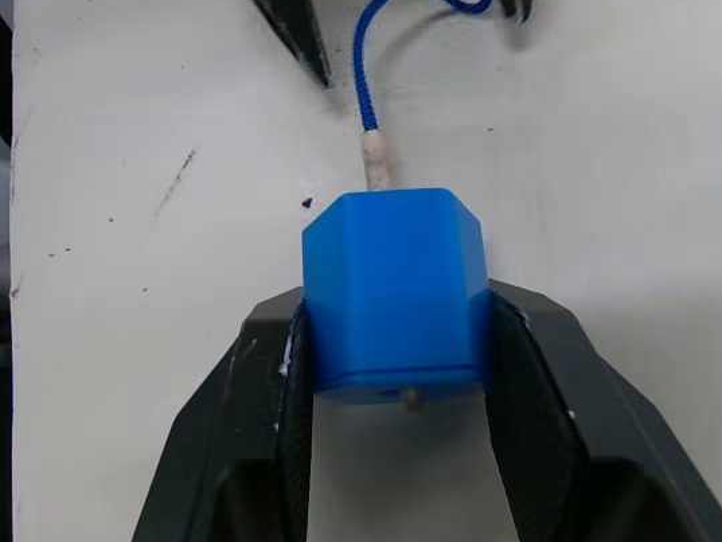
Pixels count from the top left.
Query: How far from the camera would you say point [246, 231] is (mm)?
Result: It's 114mm away.
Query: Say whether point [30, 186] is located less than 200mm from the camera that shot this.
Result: yes
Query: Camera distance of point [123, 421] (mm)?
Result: Point [123, 421] sits about 104mm away.
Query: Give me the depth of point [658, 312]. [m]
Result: That's 0.102m.
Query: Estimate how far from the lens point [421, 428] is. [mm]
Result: Roughly 91mm.
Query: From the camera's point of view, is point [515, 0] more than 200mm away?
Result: no
